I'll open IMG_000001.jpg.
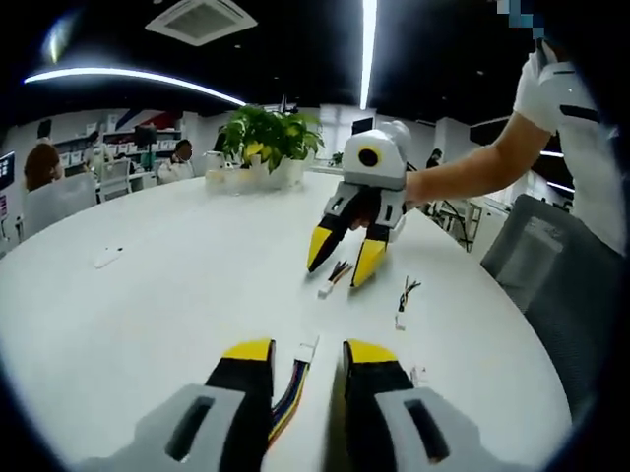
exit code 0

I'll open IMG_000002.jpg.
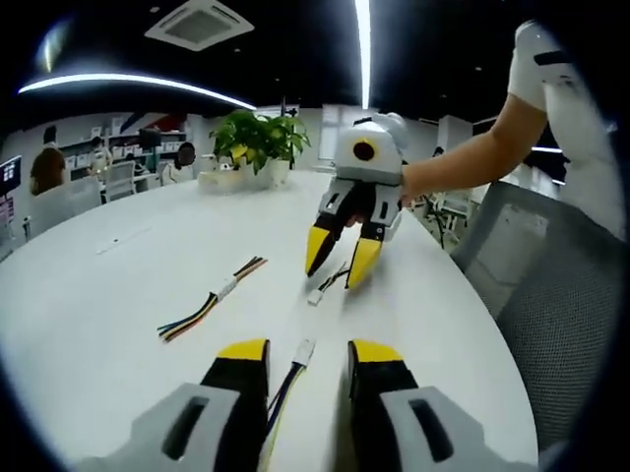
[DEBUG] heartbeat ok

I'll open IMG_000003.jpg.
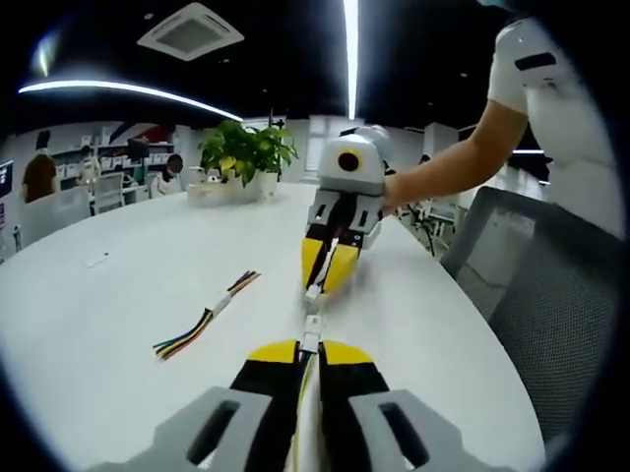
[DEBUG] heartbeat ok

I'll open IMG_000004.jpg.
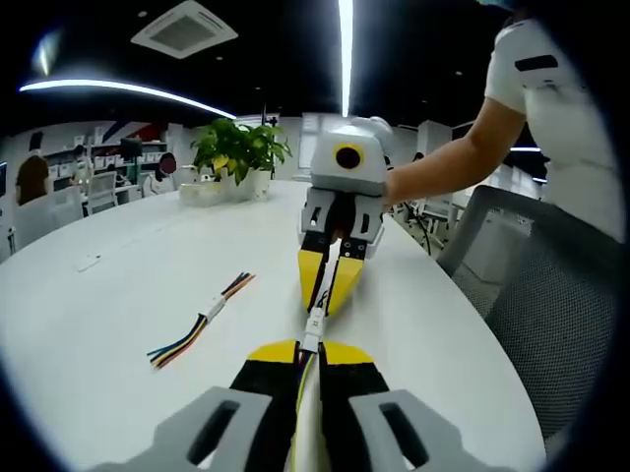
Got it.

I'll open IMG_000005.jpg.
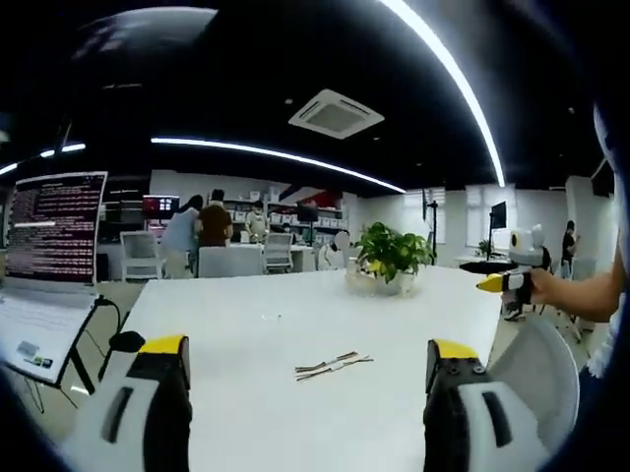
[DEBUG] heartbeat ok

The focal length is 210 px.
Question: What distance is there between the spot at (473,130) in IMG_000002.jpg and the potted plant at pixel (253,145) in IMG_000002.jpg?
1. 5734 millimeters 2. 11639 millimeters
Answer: 1

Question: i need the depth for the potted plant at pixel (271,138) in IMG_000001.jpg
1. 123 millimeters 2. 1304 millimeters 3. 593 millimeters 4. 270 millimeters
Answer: 3

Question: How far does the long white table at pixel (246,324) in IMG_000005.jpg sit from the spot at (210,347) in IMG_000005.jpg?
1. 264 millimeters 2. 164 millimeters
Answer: 2

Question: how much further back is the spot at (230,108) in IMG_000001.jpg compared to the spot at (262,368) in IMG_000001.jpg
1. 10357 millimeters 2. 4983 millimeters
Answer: 2

